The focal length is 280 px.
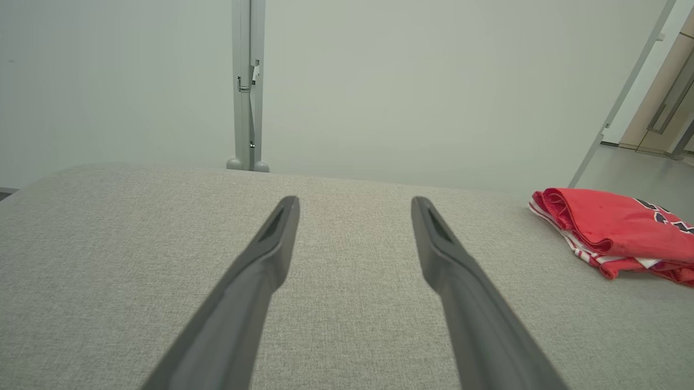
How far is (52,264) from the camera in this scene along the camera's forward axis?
230 millimetres

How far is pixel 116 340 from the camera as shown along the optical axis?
18.7 centimetres

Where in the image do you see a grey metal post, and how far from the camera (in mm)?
(248, 78), 602 mm

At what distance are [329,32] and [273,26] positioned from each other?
0.118 metres

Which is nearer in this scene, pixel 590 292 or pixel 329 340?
pixel 329 340

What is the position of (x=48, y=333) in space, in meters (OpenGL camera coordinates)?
(-0.210, -0.099, -0.183)

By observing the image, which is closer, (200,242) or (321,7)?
(200,242)

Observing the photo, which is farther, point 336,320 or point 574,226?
point 574,226

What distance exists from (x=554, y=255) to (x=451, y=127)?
1.458 feet

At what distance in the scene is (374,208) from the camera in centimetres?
38.2

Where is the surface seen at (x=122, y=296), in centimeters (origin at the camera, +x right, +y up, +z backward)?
(-17.9, -8.1, -21.6)

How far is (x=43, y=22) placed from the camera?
0.484 metres

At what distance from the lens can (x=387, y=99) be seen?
2.184 ft

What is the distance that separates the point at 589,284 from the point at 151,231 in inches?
19.01

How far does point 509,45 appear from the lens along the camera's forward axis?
0.625 meters

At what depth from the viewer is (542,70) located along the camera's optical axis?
25.75 inches

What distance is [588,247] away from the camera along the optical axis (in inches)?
13.89

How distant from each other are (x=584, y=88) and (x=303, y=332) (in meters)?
0.869
